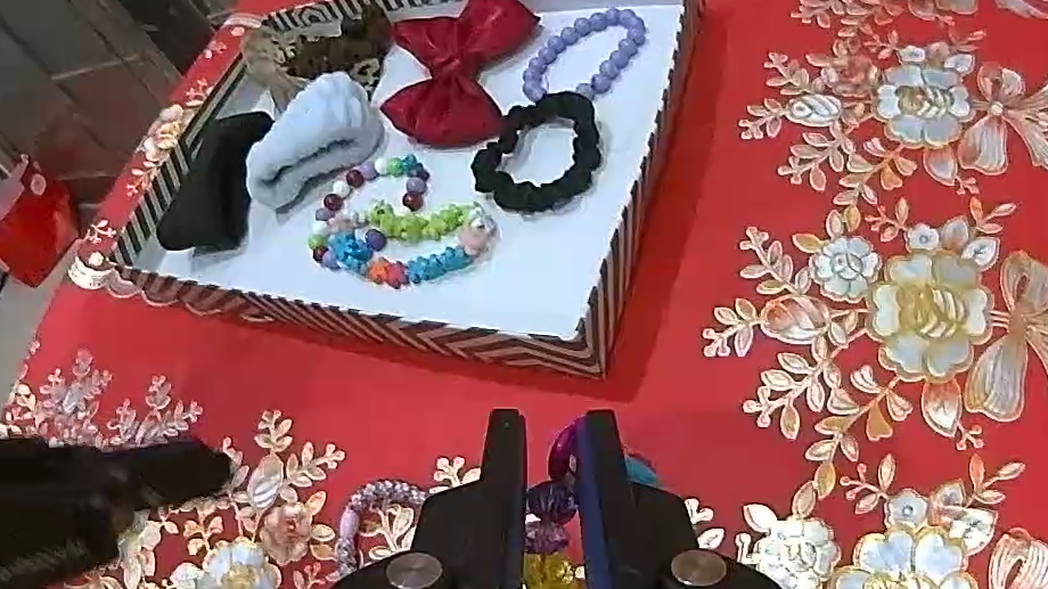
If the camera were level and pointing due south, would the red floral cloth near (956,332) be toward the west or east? West
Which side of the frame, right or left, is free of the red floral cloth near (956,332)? Left
